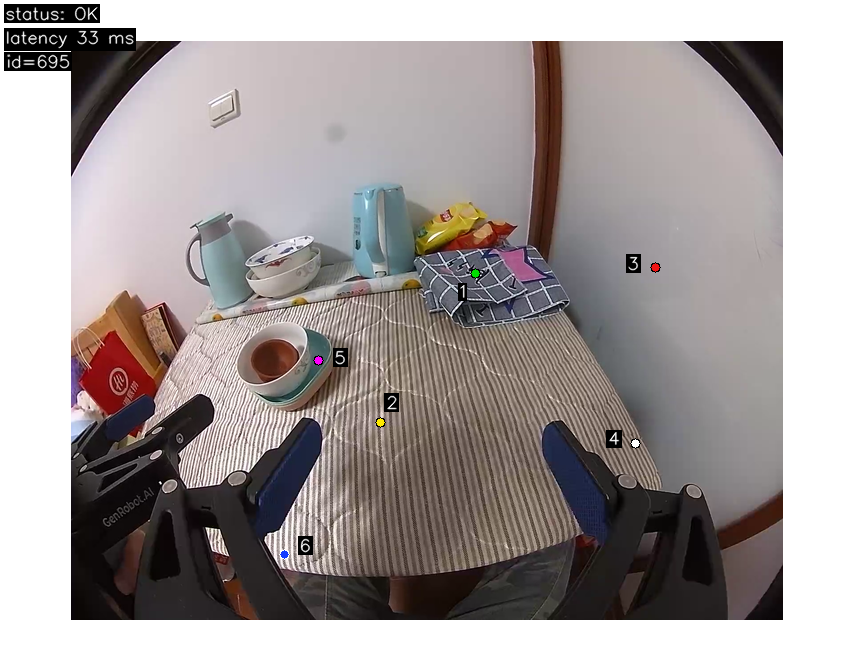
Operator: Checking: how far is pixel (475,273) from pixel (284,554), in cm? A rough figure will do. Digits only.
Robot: 55
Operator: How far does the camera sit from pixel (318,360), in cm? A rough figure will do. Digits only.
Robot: 37
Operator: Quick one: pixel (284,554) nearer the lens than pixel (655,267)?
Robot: yes
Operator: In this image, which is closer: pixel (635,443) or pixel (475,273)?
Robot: pixel (635,443)
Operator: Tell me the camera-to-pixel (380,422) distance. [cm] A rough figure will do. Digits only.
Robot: 35
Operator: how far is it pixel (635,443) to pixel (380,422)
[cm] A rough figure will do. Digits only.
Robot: 36
